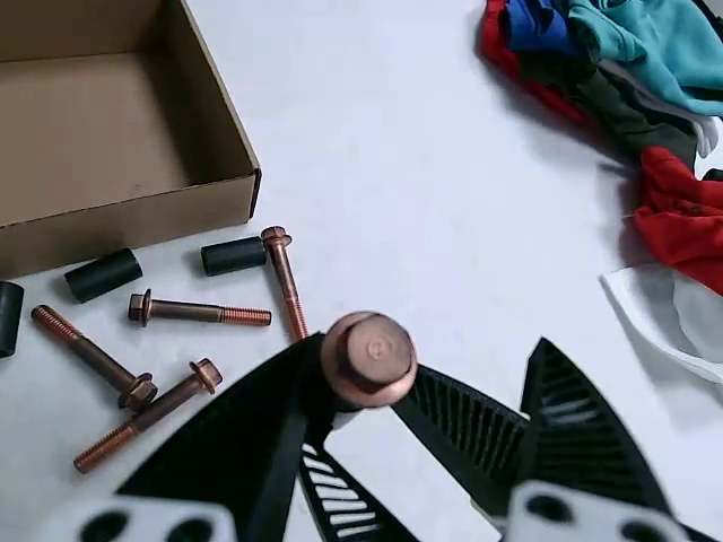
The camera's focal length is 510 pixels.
Is the separation between the bolt seen at column 367, row 359 and the camera under 20 cm? Reply YES or NO. YES
Compute the depth of the point at column 375, row 89 in camera coordinates. Give it in centimetres. Number only. 41.4
What's the distance from my viewpoint to the point at column 710, row 306 in centimetres? Number only. 35.4
